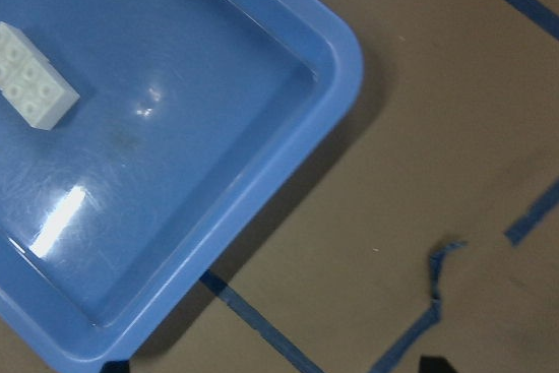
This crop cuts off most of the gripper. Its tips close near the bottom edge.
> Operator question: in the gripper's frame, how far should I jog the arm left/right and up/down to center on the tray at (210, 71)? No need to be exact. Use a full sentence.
The alignment correction needed for the tray at (210, 71) in the gripper frame is 29 millimeters left and 121 millimeters up.
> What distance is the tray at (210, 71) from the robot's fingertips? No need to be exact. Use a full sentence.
From the end effector fingertips to the tray it is 194 millimeters.
